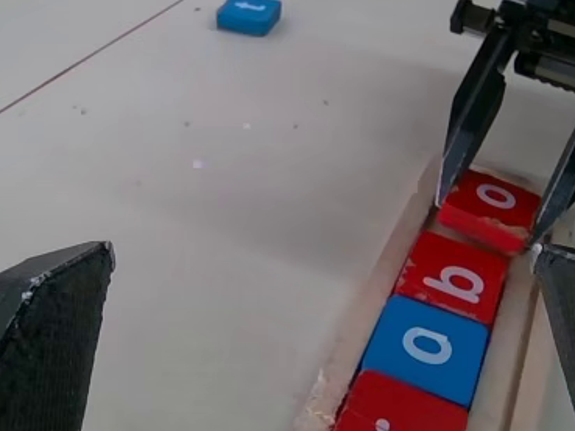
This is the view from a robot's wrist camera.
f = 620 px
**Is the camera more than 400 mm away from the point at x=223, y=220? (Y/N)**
N

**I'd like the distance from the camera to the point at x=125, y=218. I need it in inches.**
Maybe 8.5 in.

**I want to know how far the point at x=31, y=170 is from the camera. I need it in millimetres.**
The camera is 232 mm from the point at x=31, y=170.

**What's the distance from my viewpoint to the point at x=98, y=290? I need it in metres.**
Around 0.095 m.

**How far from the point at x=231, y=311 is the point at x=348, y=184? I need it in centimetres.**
It's about 7.9 cm.

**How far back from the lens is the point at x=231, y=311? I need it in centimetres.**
Somewhere near 18.7 cm.

